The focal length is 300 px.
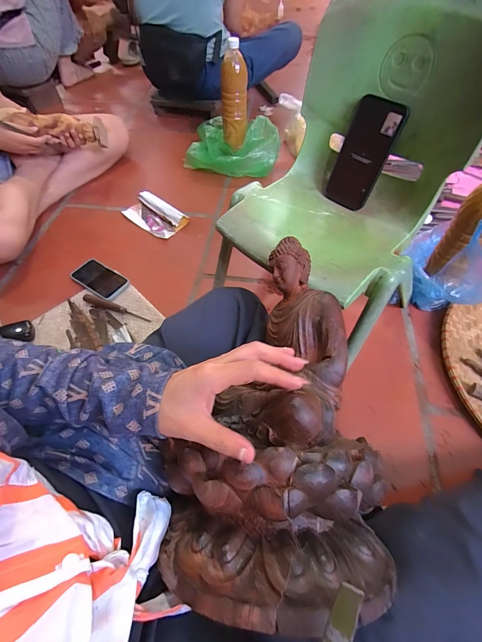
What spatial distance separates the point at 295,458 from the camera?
25.7 cm

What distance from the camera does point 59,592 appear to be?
0.206 m

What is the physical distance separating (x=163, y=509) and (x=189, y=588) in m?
0.075

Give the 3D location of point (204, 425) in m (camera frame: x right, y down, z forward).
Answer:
(-0.029, 0.085, 0.245)

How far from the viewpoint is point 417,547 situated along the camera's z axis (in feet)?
1.034

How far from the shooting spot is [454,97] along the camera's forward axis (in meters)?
0.402

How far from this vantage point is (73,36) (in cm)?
127.5

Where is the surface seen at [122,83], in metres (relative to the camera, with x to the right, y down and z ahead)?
(-0.556, -1.117, 1.430)

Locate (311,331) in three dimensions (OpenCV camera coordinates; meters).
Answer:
(0.084, 0.012, 0.364)

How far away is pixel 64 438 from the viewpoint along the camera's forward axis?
0.322 m

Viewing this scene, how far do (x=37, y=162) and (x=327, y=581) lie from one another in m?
1.189

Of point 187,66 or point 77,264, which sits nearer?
point 77,264

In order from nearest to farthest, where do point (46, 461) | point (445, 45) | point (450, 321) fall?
point (46, 461), point (445, 45), point (450, 321)

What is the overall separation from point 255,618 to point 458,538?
24.0 centimetres

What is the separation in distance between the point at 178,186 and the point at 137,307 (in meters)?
0.484

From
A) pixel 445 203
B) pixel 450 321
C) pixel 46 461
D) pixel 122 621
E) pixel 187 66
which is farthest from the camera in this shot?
pixel 187 66

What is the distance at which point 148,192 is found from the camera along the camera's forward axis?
37.56 inches

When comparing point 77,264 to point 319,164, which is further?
point 77,264

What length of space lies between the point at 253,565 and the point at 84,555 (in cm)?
13.2

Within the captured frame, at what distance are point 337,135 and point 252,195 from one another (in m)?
0.181

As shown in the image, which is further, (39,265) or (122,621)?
(39,265)

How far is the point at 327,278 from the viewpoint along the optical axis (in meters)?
0.435

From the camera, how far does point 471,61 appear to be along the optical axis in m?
0.373
